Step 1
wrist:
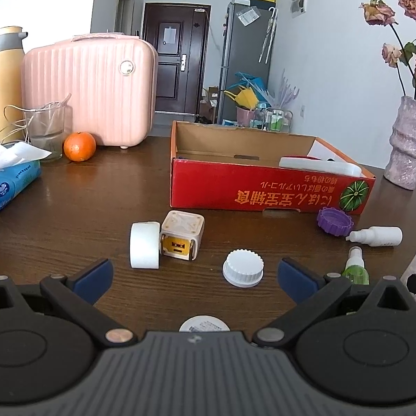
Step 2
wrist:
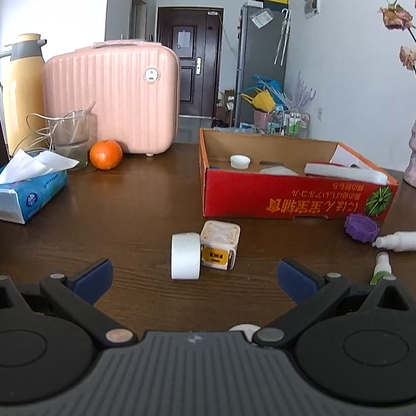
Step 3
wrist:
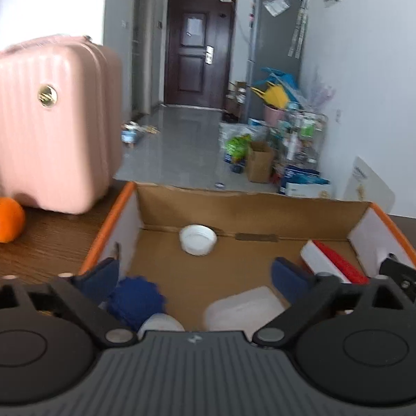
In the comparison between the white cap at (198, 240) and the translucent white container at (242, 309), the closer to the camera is the translucent white container.
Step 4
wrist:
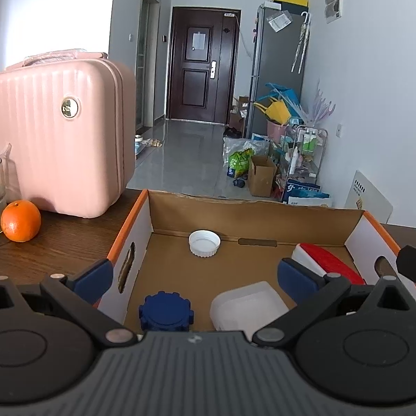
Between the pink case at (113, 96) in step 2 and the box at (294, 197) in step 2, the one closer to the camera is the box.
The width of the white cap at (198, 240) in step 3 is 4.4 cm.
